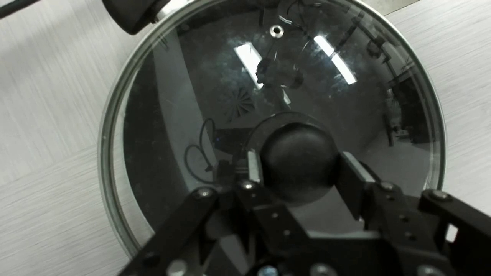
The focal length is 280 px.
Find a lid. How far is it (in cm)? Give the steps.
Location: (246, 66)
Opposite edges: (100, 139), (424, 71)
Size in pixels = √((424 - 100)² + (139 - 71)²) = 331 px
Physical size ≈ 25.7 cm
Distance = focal length · physical size / size in pixels = 280 · 25.7 / 331 = 21.7 cm
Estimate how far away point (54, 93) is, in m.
0.319
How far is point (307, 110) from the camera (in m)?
0.217
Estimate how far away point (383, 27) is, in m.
0.225
